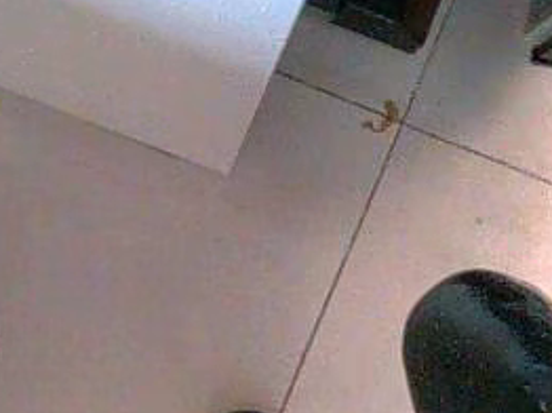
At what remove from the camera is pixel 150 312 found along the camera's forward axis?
62.8 cm

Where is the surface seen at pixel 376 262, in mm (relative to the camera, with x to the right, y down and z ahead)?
(72, 42, 651)

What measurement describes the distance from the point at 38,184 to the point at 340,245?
228mm

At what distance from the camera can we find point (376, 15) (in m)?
0.628

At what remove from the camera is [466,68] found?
67.2cm

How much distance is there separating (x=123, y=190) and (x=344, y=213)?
0.538ft

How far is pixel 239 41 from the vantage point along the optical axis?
30.1 centimetres

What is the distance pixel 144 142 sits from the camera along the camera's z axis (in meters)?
0.629

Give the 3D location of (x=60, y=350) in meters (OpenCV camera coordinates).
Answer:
(-0.160, 0.107, 0.618)

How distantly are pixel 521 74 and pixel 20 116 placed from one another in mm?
371

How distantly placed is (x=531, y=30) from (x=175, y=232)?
0.288m

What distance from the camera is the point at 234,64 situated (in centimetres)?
32.5

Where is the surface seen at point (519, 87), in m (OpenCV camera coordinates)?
(0.175, -0.086, 0.675)

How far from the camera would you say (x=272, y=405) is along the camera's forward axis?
63.3cm

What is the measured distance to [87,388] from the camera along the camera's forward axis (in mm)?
618

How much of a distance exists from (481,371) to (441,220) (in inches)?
22.75

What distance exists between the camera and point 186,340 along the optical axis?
0.630 meters

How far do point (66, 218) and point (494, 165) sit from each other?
0.317m
